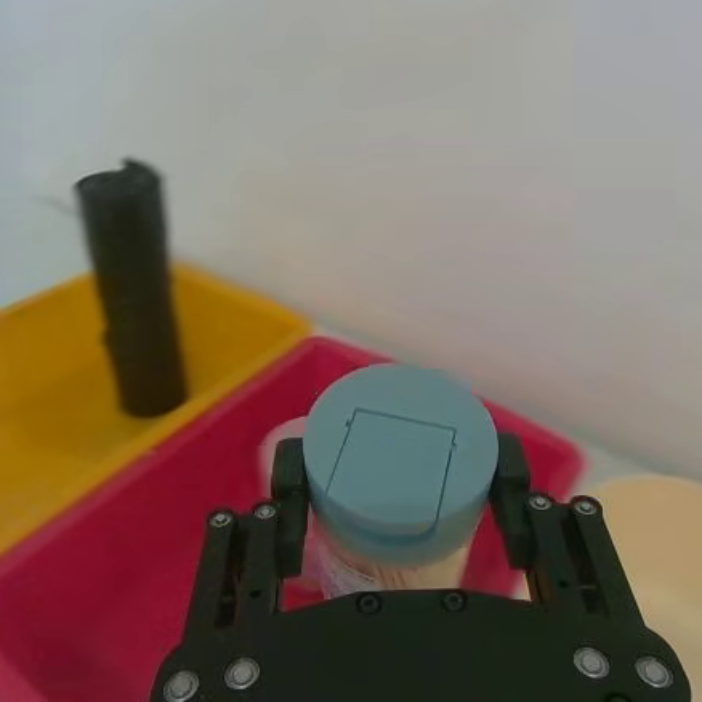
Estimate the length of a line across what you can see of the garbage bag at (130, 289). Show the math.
Actual size ≈ 4.2 cm
Opposite edges: (100, 296), (171, 282)
Apparent size = √((171 − 100)² + (296 − 282)²) = 72 px
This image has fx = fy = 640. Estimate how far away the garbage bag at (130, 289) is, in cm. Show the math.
Depth = focal length × actual size ÷ apparent size = 640 × 4.2 ÷ 72 = 37.3 cm
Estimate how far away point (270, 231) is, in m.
0.546
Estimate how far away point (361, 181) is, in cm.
46.8
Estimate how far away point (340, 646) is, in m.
0.103
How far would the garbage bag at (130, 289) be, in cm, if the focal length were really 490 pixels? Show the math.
Depth = focal length × actual size ÷ apparent size = 490 × 4.2 ÷ 72 = 28.6 cm
